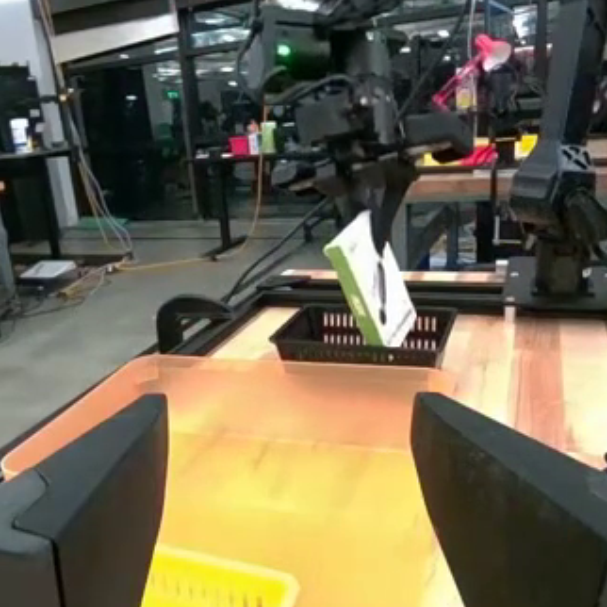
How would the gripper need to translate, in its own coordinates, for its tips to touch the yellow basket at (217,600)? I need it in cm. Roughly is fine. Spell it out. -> left two centimetres, down seventeen centimetres, forward twelve centimetres
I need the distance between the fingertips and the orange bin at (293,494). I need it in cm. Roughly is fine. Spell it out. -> thirty-three centimetres
